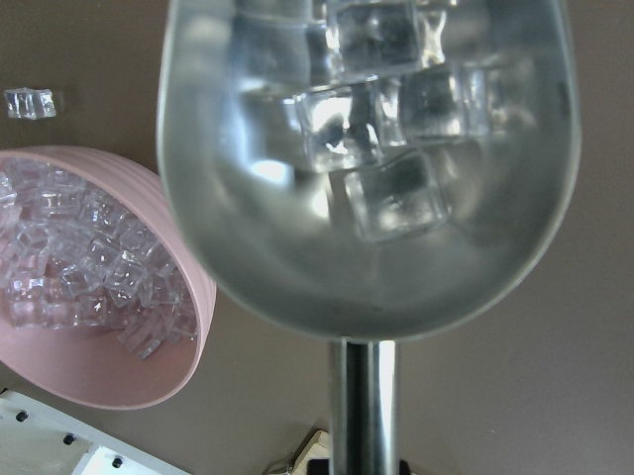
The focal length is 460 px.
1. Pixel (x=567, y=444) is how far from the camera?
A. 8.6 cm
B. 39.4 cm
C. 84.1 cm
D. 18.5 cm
B.
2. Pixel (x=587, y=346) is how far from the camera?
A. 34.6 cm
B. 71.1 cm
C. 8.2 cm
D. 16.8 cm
A.
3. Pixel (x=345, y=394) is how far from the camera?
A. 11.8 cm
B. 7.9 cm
B.
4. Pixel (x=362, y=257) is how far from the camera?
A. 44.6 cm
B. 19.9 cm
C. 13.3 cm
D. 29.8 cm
B.
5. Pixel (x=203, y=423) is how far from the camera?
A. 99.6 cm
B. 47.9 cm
B.
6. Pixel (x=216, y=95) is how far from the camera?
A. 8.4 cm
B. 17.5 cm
B.
